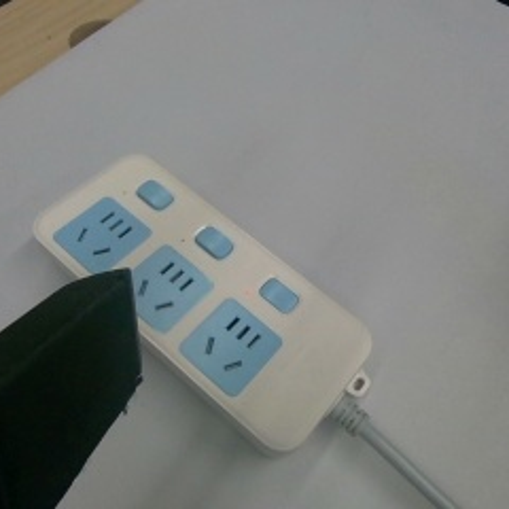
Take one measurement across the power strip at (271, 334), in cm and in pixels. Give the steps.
Real size ≈ 7.0 cm
Edge pixels: (211, 400), (314, 288)
Size in pixels = √((314 − 211)² + (400 − 288)²) = 152 px
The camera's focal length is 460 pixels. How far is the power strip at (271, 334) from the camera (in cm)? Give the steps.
Depth = focal length × real size / size in pixels = 460 × 7.0 / 152 = 21.2 cm
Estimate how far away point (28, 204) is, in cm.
25.7
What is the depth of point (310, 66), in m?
0.343
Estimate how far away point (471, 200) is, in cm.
30.3
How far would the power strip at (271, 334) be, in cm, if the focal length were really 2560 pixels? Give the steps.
Depth = focal length × real size / size in pixels = 2560 × 7.0 / 152 = 117.9 cm
